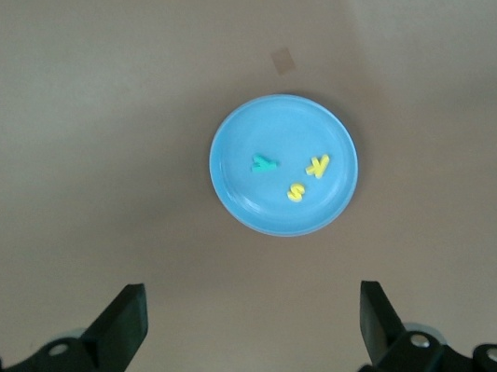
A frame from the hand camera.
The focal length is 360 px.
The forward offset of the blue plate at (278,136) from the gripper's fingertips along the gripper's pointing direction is 13.0 in.
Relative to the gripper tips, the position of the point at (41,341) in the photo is lower.
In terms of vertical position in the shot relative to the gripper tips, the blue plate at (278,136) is further up.
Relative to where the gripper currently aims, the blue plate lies 0.4 in right and 2.2 in up.
